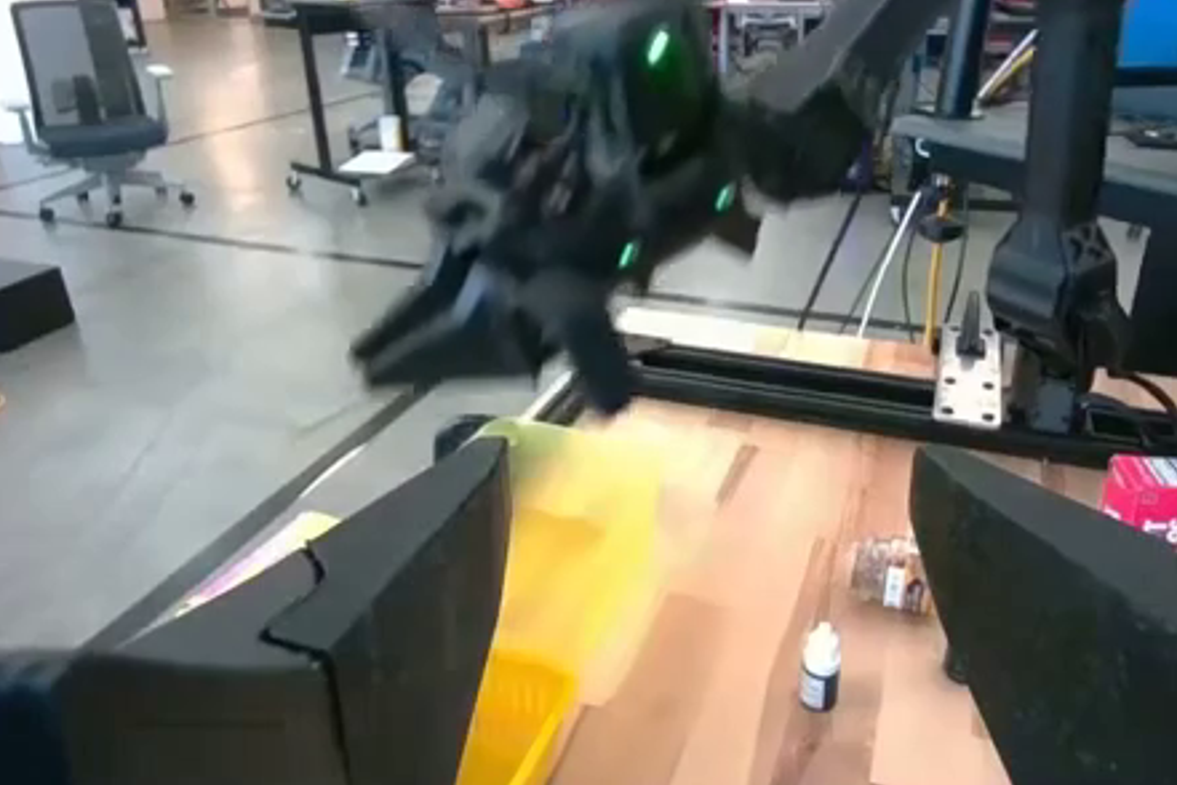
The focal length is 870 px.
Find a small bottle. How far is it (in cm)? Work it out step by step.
Pixel: (820, 663)
Edges: (817, 708), (823, 623)
Size in pixels = sqrt((823 - 817)**2 + (708 - 623)**2) = 85 px
Real size ~ 4.4 cm
Distance = focal length * real size / size in pixels = 870 * 4.4 / 85 = 45.0 cm
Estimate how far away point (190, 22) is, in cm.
574.8
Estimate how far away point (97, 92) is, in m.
3.674
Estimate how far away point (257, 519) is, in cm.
199.4
